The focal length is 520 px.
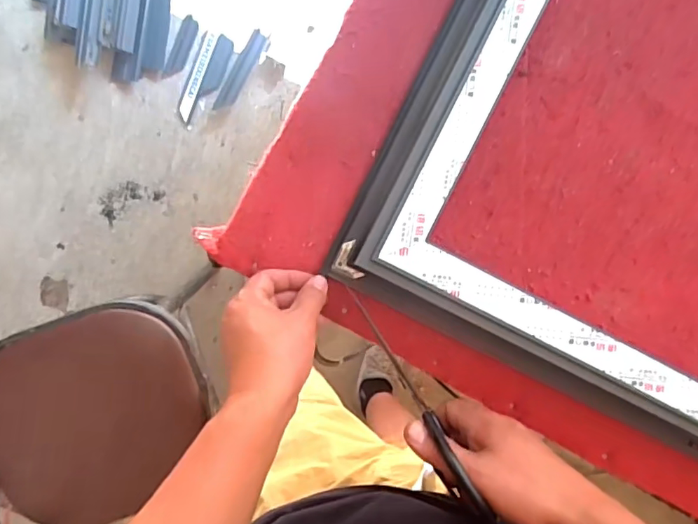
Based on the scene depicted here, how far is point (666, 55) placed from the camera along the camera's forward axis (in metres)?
0.536

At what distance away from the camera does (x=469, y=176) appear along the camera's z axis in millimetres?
532

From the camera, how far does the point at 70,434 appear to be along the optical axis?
91.8cm

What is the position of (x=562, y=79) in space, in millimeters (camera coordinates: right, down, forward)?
(218, -187, 530)

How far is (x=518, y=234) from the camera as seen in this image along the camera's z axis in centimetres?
53.2

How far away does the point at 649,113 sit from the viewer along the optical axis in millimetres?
536

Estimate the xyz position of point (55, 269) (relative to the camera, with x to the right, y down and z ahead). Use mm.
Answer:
(-762, 19, 1344)

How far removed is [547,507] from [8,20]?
5.195 ft

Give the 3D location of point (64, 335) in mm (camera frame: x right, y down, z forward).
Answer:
(-507, 132, 920)

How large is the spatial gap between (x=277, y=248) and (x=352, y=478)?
25.6cm

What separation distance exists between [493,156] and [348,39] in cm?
18.9

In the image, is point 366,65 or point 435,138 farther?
point 366,65

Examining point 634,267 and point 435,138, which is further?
point 634,267

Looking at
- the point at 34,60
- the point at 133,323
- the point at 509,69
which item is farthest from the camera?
the point at 34,60

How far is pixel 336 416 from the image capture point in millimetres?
696

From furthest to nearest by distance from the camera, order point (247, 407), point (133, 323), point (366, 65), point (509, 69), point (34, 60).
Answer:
point (34, 60) > point (133, 323) > point (366, 65) > point (509, 69) > point (247, 407)

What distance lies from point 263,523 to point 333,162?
36.4 cm

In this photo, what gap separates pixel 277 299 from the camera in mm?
506

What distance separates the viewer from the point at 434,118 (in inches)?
18.50

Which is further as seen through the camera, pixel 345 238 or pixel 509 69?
pixel 345 238

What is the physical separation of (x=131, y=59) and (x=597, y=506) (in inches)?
53.32

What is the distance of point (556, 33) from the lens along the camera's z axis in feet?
1.735

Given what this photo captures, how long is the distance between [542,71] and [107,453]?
35.60 inches
